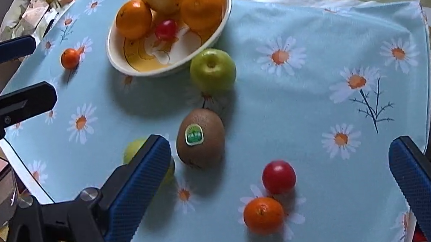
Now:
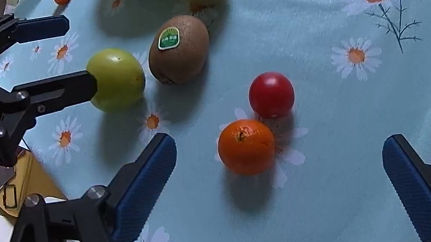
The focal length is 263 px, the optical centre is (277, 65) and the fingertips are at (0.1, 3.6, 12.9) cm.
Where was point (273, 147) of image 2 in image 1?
[283, 214]
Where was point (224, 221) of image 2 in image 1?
out of view
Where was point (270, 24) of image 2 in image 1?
[272, 113]
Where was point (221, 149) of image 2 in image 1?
[245, 219]
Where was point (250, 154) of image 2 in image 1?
[268, 222]
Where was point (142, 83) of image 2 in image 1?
[173, 167]
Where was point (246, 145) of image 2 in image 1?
[265, 217]
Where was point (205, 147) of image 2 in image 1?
[230, 213]
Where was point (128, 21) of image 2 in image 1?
[144, 101]
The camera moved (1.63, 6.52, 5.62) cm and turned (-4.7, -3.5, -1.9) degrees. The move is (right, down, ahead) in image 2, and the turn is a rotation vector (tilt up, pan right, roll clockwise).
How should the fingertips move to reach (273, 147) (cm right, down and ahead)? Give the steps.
Same point in image 1: (283, 214)
Lens distortion: too large to triangulate
Estimated depth ≈ 15.6 cm
Right of the camera = (x − centre x) × depth ÷ focal length = (273 − 277) × 15.6 ÷ 263 = -0.2 cm
Down from the camera = (y − centre y) × depth ÷ focal length = (147 − 65) × 15.6 ÷ 263 = 4.9 cm
From the fingertips = (right, down, depth) − fingertips = (-0.2, 4.9, 15.6) − (0.1, 3.6, 12.9) = (-0.3, 1.3, 2.7) cm
Between the fingers? no
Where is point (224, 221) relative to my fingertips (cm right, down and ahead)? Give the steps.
Same point in image 1: out of view, so can't triangulate
Estimated depth ≈ 15.0 cm
Right of the camera ≈ -3.5 cm
Down from the camera ≈ 10.4 cm
From the fingertips = (right, down, depth) − fingertips = (-3.5, 10.4, 15.0) − (0.1, 3.6, 12.9) = (-3.6, 6.8, 2.1) cm
Between the fingers? no
